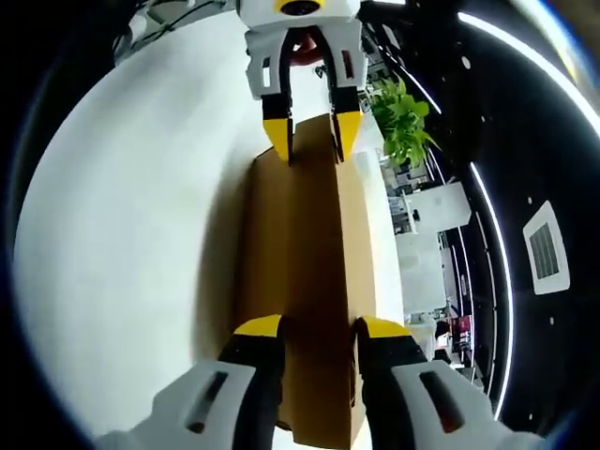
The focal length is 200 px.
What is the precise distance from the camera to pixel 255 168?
22.9 cm

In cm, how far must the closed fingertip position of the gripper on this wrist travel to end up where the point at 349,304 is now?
2.4

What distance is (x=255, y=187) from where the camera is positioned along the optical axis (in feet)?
0.688

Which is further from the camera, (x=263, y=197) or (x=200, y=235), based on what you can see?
(x=263, y=197)

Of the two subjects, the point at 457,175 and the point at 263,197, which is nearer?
the point at 263,197

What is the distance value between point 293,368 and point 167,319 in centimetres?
10.7

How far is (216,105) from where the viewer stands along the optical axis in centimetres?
20.1

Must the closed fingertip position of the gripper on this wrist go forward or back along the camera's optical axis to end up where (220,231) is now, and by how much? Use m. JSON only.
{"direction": "forward", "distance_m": 0.056}

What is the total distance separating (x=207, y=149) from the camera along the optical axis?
0.185 m

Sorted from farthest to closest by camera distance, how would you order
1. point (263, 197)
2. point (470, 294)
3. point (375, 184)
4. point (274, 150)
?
point (470, 294) > point (375, 184) > point (274, 150) > point (263, 197)

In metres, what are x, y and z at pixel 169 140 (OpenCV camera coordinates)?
(-0.144, -0.090, 0.143)

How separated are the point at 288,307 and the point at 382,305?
1.770ft

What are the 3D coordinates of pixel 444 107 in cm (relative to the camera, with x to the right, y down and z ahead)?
(317.8, -297.7, 331.5)

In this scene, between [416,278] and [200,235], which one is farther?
[416,278]

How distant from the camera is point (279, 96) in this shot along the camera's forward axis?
0.140m

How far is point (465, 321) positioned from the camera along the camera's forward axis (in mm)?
2467

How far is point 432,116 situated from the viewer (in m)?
4.117

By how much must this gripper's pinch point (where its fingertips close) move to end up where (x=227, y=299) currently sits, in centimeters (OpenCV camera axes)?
(-9.5, 1.2, 4.2)

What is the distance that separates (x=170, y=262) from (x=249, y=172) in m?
0.148

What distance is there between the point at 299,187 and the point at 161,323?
0.532 ft

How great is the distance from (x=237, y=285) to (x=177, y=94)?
23.2cm

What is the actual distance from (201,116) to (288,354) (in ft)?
0.838

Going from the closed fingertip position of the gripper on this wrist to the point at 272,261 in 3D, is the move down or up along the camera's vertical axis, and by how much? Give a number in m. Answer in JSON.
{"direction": "up", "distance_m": 0.032}

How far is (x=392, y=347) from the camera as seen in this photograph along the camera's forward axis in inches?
2.77

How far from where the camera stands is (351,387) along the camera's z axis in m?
0.084

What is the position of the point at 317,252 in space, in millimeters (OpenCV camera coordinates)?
(2, 15, 128)

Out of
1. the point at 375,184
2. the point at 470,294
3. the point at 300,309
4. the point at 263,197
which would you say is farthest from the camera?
the point at 470,294
